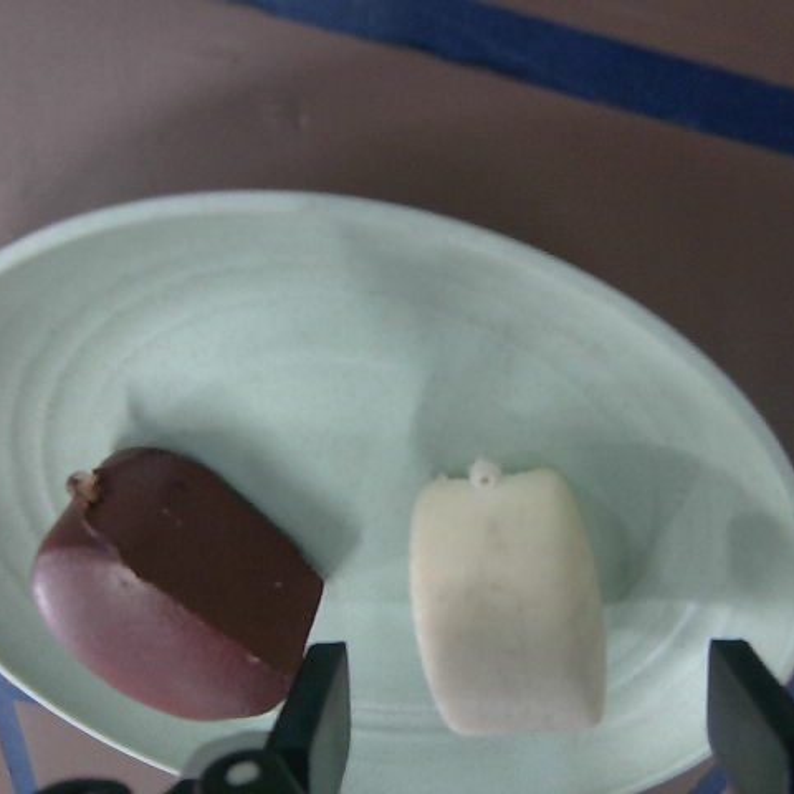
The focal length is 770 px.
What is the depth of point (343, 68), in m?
0.122
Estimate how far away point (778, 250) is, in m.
0.135
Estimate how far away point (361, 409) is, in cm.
16.3
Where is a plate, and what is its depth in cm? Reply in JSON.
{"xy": [334, 348], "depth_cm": 15.4}
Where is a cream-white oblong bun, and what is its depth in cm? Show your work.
Pixel: (503, 574)
Opposite edges: (499, 471), (515, 733)
Apparent size = √((515 − 499)² + (733 − 471)²) = 262 px
Actual size ≈ 5.5 cm
Depth = focal length × actual size / apparent size = 770 × 5.5 / 262 = 16.2 cm
